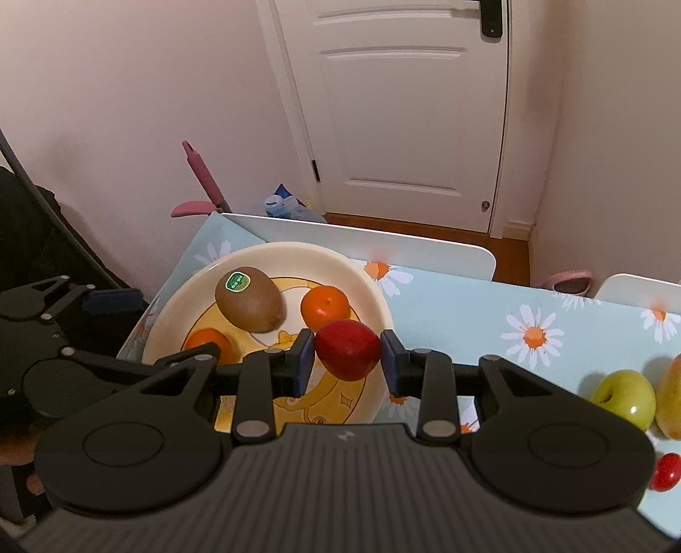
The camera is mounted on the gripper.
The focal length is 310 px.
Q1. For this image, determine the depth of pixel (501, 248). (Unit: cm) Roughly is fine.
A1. 124 cm

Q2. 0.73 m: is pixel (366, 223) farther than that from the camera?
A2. yes

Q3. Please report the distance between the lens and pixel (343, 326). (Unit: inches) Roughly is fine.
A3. 5 in

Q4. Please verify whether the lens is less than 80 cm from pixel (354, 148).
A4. no

